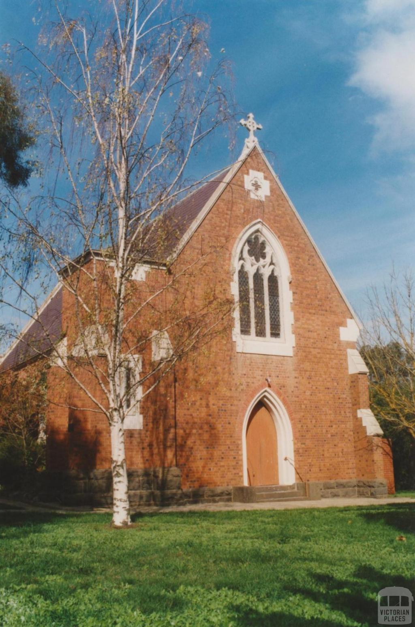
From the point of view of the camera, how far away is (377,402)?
927 inches

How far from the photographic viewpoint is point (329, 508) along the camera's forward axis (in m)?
13.4

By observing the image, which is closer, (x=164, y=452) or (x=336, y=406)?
(x=164, y=452)

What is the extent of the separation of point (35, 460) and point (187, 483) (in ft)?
17.4

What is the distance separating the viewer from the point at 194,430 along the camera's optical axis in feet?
52.3

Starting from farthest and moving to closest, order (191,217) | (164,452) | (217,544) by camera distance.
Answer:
(191,217), (164,452), (217,544)

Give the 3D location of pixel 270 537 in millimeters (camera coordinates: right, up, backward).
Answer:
(906, -3224, -8617)

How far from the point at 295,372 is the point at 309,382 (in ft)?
2.05

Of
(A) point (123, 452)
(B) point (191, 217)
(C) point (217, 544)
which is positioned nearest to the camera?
(C) point (217, 544)

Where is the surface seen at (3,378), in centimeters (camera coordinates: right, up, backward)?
(-523, -166, -1534)

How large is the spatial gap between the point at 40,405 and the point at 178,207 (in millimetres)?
8584

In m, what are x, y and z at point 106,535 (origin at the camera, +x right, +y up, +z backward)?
(-1.50, -3.28, -8.88)

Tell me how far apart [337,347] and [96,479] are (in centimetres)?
899

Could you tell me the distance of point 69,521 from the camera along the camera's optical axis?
35.0ft

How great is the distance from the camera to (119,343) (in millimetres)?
10383

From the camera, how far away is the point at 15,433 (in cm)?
1870

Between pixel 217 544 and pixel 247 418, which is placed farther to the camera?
pixel 247 418

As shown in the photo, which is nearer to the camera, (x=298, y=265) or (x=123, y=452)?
(x=123, y=452)

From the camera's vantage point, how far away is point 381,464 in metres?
18.2

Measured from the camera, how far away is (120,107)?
35.0 ft

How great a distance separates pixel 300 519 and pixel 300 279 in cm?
972

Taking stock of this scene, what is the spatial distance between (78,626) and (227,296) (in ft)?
42.4

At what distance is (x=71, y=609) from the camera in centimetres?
491
